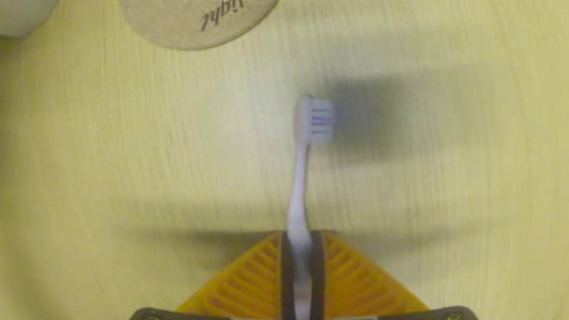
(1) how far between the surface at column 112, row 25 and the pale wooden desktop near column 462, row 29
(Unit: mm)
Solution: 155 mm
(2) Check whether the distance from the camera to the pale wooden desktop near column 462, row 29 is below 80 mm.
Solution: no
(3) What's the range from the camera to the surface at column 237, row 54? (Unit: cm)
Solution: 12.4 cm
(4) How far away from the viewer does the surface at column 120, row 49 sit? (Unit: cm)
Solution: 12.7 cm
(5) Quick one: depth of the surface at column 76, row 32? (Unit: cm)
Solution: 12.7 cm
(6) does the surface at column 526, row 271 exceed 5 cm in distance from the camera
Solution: yes
